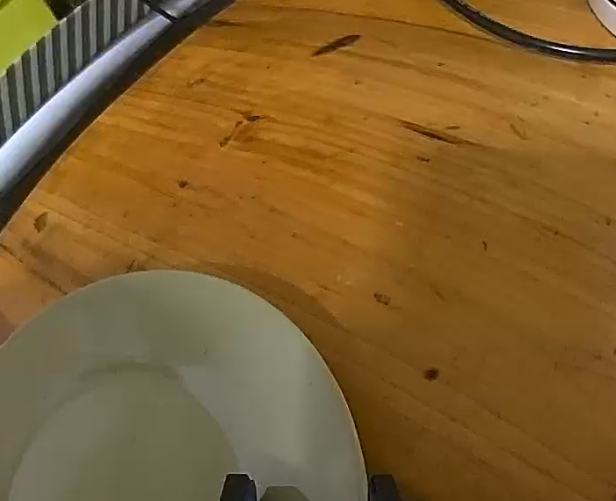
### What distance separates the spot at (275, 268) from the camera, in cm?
17.3 cm.

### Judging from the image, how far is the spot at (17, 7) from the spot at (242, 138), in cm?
21.9 cm.

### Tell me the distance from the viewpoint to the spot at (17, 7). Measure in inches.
11.7 in.

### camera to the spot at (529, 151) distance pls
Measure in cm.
17.5 cm.

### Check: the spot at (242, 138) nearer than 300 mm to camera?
Yes.

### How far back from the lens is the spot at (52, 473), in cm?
14.2 cm.

